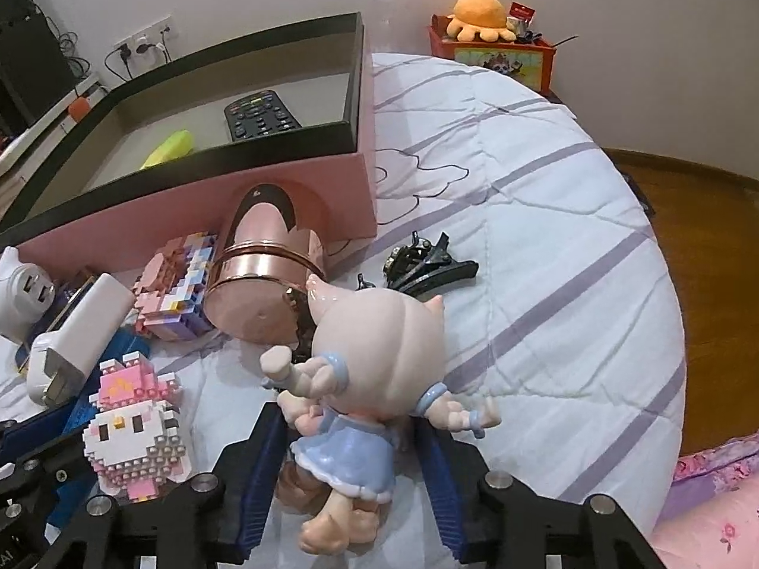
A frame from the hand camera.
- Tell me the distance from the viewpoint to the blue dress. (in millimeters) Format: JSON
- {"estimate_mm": 96}
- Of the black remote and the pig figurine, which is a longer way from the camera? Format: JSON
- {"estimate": "black remote"}
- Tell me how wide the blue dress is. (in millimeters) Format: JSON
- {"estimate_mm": 28}
